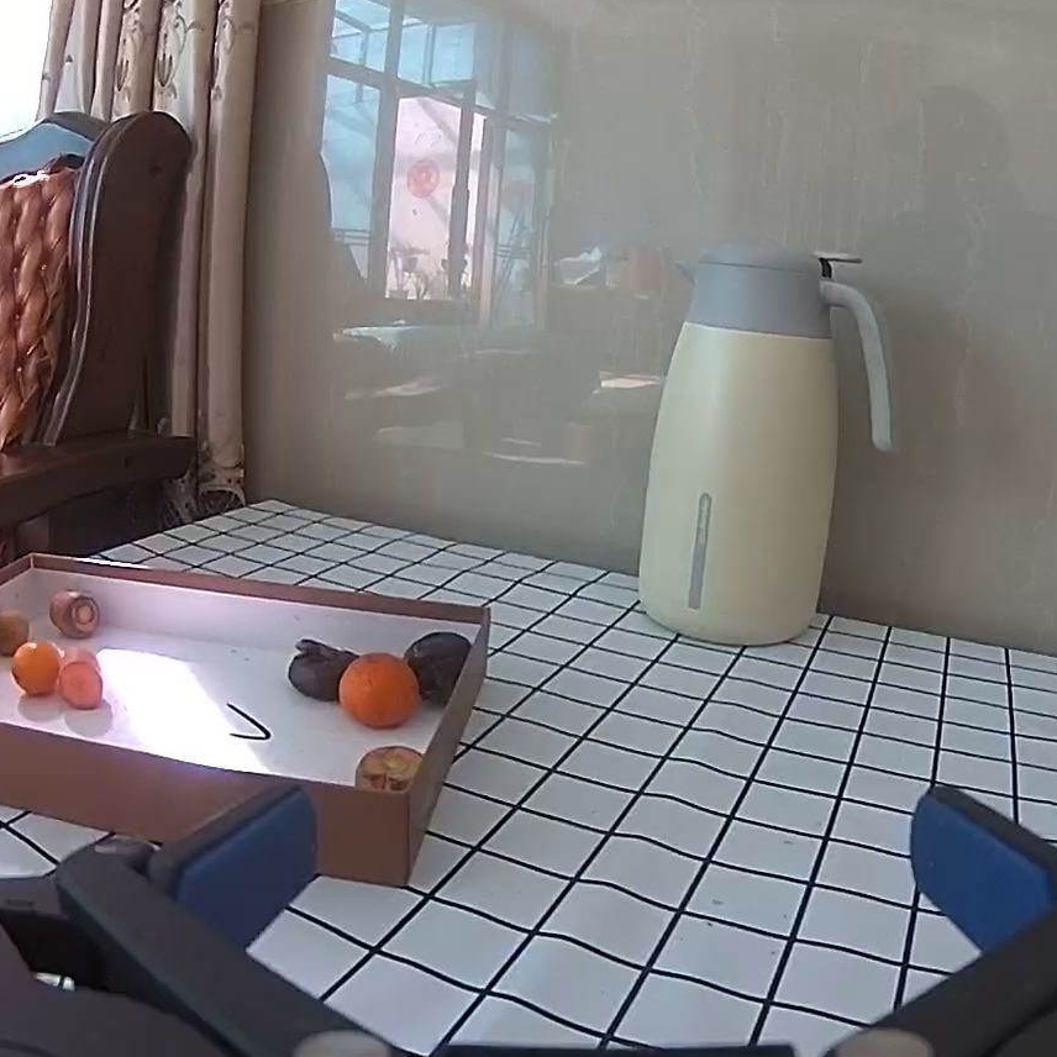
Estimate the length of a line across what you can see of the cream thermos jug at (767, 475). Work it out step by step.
True size ≈ 26.7 cm
Edges: (745, 644), (798, 252)
Size in pixels = sqrt((798 - 745)^2 + (644 - 252)^2) = 396 px
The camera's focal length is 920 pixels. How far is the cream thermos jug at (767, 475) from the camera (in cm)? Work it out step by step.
Distance = focal length * true size / size in pixels = 920 * 26.7 / 396 = 62.0 cm
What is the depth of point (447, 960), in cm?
31.6
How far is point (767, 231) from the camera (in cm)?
68.6
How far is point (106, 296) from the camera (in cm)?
76.1
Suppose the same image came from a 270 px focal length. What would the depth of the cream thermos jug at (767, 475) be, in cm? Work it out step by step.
Distance = focal length * true size / size in pixels = 270 * 26.7 / 396 = 18.2 cm
